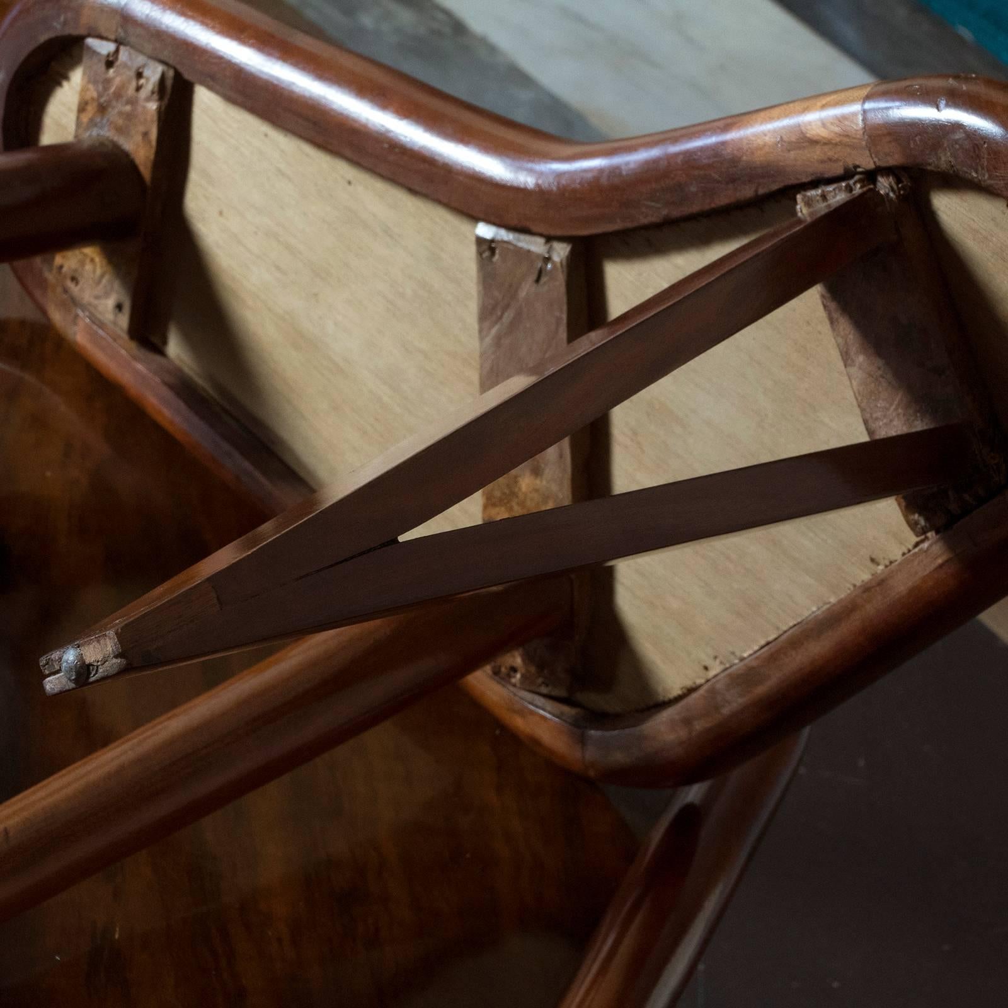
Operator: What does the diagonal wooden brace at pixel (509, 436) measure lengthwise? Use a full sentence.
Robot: The longest measurement of the diagonal wooden brace at pixel (509, 436) is around 47.0 cm.
